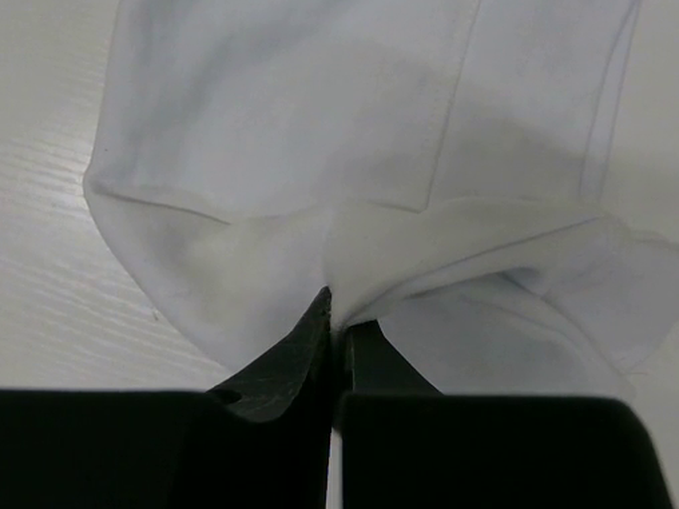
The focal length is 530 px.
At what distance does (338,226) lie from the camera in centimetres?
22.8

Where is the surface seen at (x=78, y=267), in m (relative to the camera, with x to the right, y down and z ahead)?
(-0.107, 0.005, 0.219)

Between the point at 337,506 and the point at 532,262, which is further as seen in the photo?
the point at 532,262

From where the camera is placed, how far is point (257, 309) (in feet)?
0.740

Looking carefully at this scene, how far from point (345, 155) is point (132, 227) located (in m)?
0.093

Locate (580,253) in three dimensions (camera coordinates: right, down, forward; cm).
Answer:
(10.2, -0.1, 21.7)

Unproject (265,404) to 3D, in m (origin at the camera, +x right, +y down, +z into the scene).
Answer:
(-0.010, 0.020, 0.072)

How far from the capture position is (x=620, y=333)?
0.745ft

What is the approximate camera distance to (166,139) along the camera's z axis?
0.720 ft

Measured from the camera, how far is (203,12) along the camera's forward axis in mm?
211

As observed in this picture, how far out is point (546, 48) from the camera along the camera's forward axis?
0.214 meters

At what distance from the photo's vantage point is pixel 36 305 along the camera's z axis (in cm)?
22.0

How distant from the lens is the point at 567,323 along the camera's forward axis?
22.6 cm

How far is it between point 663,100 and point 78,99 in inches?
9.65

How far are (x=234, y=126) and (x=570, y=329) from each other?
16.9 cm

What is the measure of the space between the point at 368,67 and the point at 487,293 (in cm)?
10.9

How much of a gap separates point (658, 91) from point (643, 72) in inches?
0.41

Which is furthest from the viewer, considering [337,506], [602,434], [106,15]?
[106,15]

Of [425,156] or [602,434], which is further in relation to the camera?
[425,156]

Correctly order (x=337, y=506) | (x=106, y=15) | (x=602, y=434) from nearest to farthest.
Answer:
(x=602, y=434) → (x=337, y=506) → (x=106, y=15)

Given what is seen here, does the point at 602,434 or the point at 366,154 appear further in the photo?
the point at 366,154

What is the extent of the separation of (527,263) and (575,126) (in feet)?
0.205

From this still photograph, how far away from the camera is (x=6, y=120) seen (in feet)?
0.699
